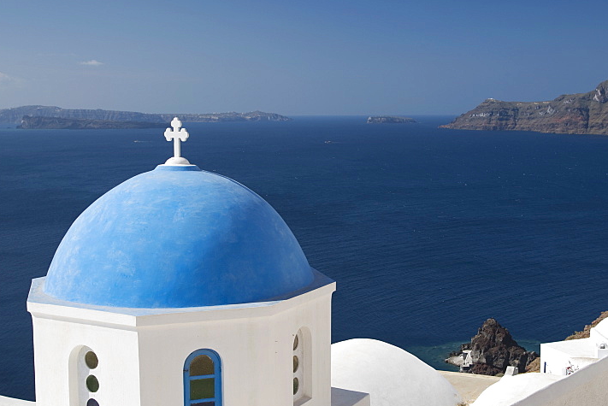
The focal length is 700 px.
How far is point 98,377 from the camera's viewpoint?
830cm

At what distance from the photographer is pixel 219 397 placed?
830 centimetres

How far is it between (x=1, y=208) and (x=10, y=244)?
57.4 feet

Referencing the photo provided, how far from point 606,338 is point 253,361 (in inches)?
788

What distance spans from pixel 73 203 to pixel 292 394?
67723 millimetres

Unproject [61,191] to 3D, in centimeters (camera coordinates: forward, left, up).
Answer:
(8149, 2766, 125)

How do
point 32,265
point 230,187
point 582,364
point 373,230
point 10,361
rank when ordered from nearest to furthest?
point 230,187, point 582,364, point 10,361, point 32,265, point 373,230

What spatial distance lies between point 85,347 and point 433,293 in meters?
40.4

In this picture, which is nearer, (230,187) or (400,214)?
(230,187)

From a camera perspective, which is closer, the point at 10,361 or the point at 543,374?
the point at 543,374

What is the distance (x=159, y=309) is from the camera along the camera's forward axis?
796 centimetres

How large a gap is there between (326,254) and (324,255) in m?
0.52

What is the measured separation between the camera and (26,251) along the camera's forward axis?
5438 centimetres

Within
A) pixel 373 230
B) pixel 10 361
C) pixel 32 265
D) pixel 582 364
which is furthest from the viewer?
pixel 373 230

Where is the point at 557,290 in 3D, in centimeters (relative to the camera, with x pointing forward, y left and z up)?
(4765, -1774, -610)

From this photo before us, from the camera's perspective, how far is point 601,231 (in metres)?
66.7

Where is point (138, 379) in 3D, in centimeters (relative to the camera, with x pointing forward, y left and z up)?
(791, 185, -199)

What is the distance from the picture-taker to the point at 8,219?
217 ft

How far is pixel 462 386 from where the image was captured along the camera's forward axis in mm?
24600

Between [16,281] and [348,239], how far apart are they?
2634cm

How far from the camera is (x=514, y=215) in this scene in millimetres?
75465

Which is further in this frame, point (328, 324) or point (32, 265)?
point (32, 265)

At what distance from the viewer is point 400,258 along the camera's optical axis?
54.8 metres
